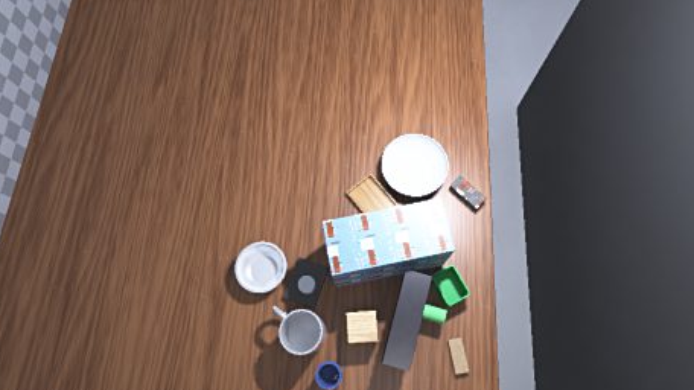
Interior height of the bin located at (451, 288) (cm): 3.9 centimeters
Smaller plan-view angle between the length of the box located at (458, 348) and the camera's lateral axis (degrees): 81°
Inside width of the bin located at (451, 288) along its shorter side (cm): 4.4 centimeters
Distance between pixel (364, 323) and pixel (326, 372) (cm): 11.9 centimeters
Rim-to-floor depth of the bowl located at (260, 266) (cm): 3.2 centimeters
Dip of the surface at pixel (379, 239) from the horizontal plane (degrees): 0°
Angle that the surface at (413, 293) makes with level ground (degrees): 0°
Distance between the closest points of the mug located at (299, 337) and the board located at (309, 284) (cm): 1.0 centimeters
